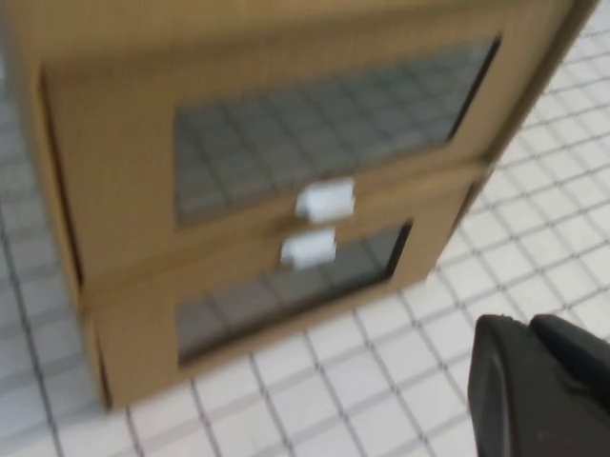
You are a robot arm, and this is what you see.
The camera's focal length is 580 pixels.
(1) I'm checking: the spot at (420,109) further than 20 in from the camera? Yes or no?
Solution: No.
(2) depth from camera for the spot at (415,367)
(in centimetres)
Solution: 36.7 cm.
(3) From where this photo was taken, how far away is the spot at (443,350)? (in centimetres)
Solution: 37.5 cm.
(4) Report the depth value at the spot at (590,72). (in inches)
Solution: 22.2 in.
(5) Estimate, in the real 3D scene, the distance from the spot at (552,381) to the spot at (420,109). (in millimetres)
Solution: 182 mm.
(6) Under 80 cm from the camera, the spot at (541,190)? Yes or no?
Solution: Yes.
